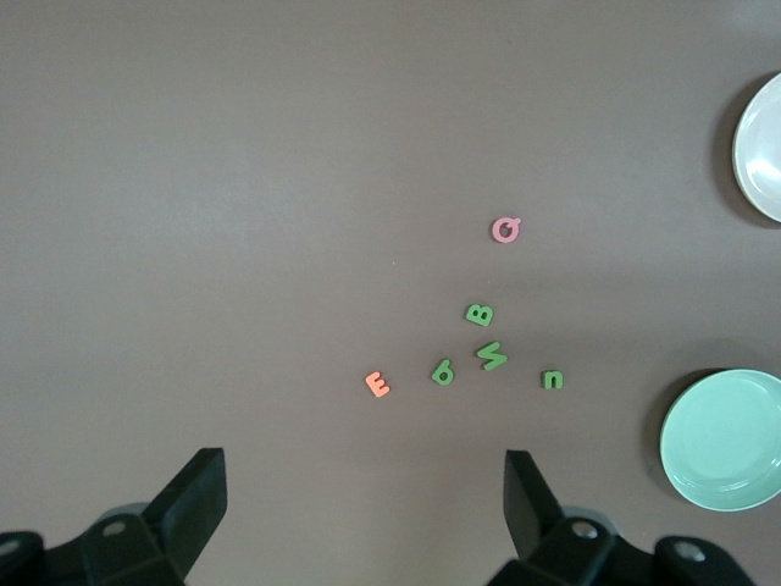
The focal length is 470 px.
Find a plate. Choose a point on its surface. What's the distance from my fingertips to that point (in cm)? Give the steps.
Where the fingertips would meet: at (364, 477), depth ≈ 16.4 cm
Plate: at (720, 446), depth ≈ 65.1 cm
Ahead = object depth - fingertip depth = 65.1 - 16.4 = 48.7 cm
Right of the fingertips ≈ 46.4 cm
Down from the fingertips ≈ 14.3 cm
Total distance = sqrt(ahead^2 + right^2 + down^2) = sqrt(48.7^2 + 46.4^2 + 14.3^2) = 68.8 cm
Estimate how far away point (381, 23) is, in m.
0.58
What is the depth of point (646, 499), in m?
0.66
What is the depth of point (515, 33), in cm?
58.3
